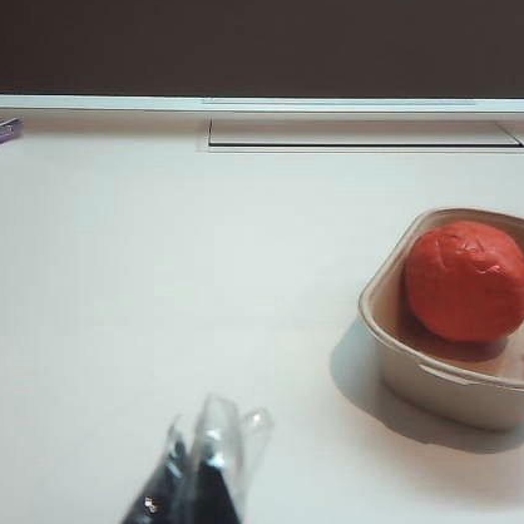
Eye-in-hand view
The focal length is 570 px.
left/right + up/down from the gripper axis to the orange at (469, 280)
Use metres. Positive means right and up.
(0.134, -0.099)

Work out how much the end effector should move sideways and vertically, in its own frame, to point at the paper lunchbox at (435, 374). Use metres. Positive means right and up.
(0.099, -0.110)

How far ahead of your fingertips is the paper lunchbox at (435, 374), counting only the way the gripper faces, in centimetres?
14.3

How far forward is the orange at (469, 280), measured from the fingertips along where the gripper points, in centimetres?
20.8

